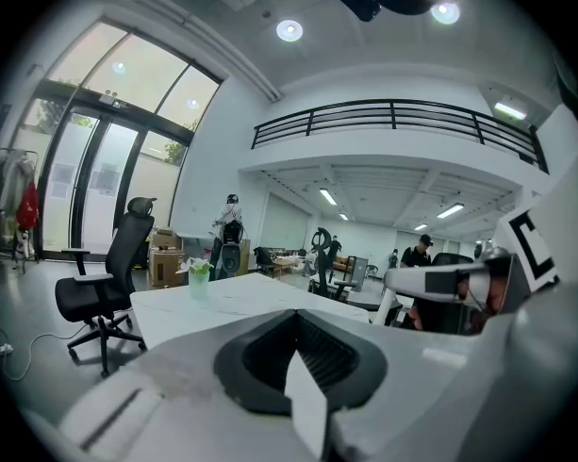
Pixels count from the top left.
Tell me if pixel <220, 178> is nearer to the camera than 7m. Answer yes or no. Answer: yes
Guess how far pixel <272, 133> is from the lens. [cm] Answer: 289.9cm
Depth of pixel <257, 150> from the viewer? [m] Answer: 2.855m
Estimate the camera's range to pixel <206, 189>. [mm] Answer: 2654mm
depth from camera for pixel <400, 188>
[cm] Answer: 262.6cm
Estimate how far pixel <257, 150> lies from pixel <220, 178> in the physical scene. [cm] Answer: 102.2cm
